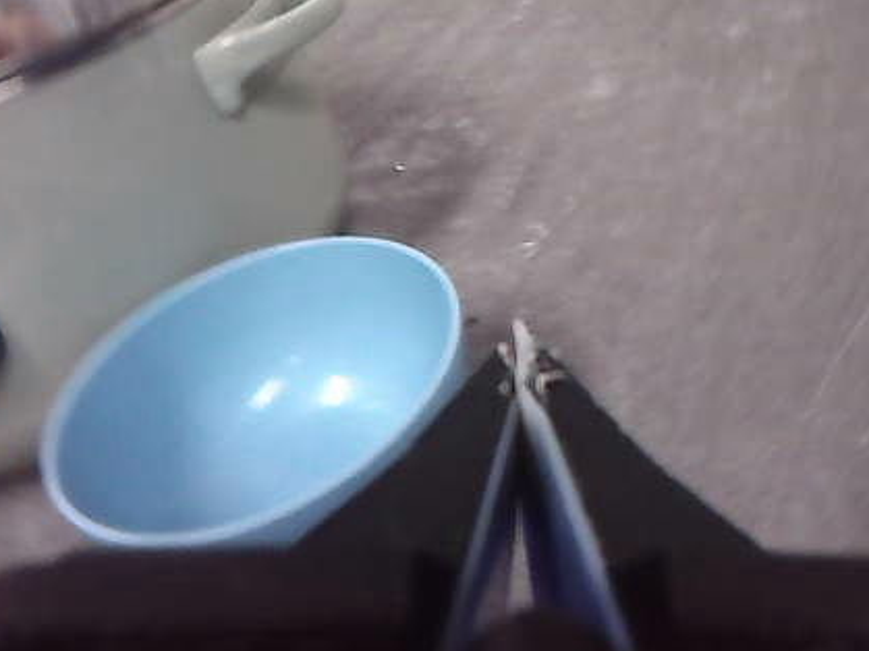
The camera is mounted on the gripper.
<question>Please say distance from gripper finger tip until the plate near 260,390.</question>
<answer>approx. 20.6 cm</answer>
